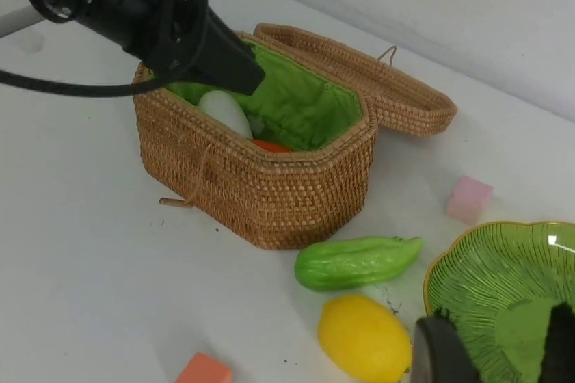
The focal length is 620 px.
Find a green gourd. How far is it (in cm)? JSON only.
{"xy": [339, 265], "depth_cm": 59.9}
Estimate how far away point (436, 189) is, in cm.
73.3
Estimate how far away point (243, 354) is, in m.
0.573
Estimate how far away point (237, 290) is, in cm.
62.6
